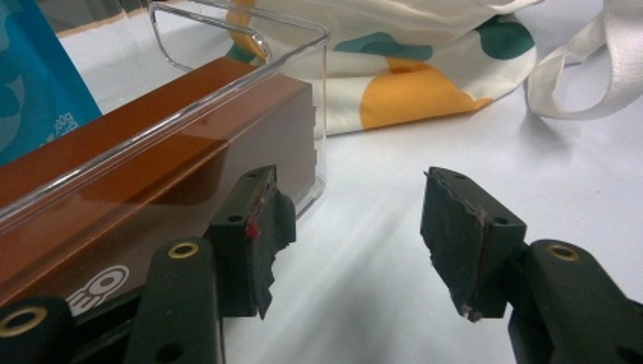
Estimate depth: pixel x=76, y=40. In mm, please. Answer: 315 mm
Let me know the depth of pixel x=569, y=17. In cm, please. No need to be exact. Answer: 34 cm
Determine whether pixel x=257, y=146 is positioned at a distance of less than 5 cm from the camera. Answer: no
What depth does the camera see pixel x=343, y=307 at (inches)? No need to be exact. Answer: 5 in
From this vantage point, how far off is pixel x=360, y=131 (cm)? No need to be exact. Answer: 20 cm
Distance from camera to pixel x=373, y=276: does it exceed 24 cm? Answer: no
